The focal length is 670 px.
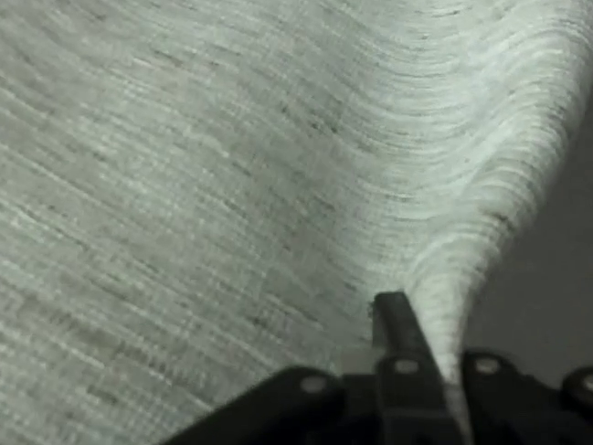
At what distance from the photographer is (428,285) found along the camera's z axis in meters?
0.165

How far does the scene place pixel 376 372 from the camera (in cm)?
12.7

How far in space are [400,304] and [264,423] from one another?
0.060m

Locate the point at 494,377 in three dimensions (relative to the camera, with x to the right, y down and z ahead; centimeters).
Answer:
(3.7, 2.9, 12.4)

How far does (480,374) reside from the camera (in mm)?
125

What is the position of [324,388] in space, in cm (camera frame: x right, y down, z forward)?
(0.5, 3.0, 11.8)

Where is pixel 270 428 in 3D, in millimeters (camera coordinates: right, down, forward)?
(-4, 33, 107)

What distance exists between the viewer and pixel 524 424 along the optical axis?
102 millimetres

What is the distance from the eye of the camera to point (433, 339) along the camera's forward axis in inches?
5.58

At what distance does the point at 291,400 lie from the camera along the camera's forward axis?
4.48 inches

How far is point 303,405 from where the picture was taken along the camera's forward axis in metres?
0.113

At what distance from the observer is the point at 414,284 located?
0.169 metres

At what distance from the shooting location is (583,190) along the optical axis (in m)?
1.530
